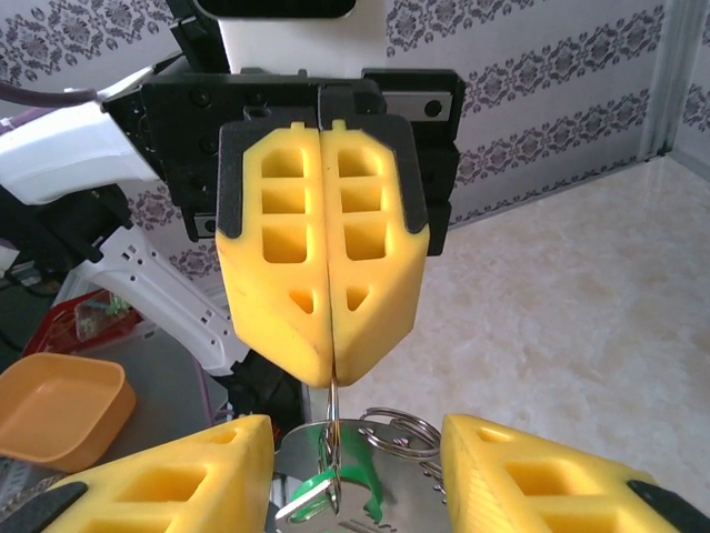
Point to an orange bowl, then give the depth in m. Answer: (55, 405), 0.733 metres
